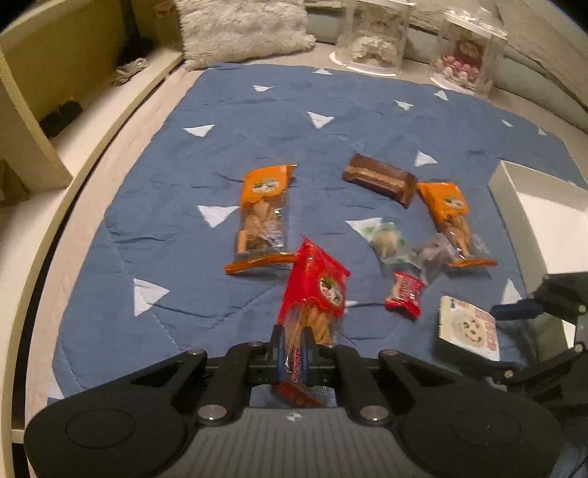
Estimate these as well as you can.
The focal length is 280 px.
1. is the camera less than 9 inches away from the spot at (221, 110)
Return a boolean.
False
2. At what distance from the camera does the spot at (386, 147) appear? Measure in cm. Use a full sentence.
Looking through the camera, the spot at (386, 147) is about 36.9 centimetres away.
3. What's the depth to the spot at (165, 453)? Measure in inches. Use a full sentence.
In this image, the depth of the spot at (165, 453) is roughly 1.7 inches.
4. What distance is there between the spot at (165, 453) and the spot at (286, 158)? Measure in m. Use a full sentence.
A straight line from the spot at (165, 453) to the spot at (286, 158) would be 0.345 metres long.
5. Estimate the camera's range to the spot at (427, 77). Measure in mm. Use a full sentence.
Relative to the camera, the spot at (427, 77) sits at a depth of 576 millimetres.
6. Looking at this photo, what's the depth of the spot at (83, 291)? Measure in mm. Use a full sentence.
The spot at (83, 291) has a depth from the camera of 223 millimetres.
